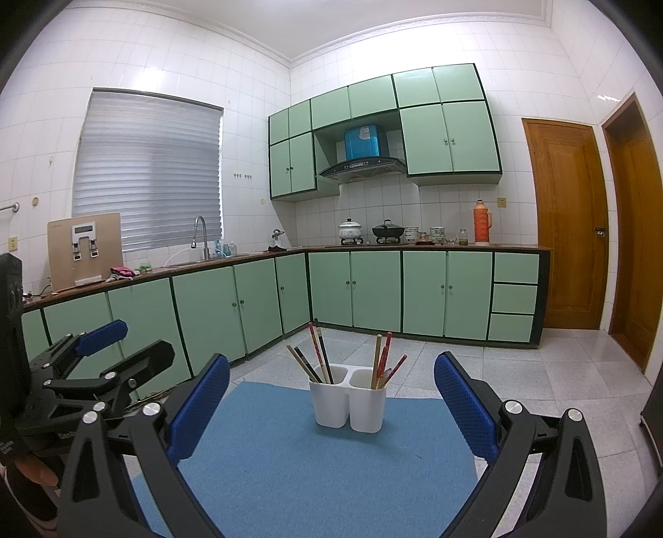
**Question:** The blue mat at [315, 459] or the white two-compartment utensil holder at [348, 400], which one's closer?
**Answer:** It's the blue mat.

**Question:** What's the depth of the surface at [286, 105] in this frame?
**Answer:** About 2.72 metres.

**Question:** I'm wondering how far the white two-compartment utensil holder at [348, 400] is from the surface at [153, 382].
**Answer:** Around 1.38 metres, point to point.

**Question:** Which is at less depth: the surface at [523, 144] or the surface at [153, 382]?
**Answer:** The surface at [153, 382] is nearer.

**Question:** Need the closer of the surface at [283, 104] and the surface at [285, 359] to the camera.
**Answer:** The surface at [285, 359] is closer.

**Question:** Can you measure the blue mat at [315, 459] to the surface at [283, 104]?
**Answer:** The distance is about 3.54 metres.

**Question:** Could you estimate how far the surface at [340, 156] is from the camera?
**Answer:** Depth: 2.61 metres.

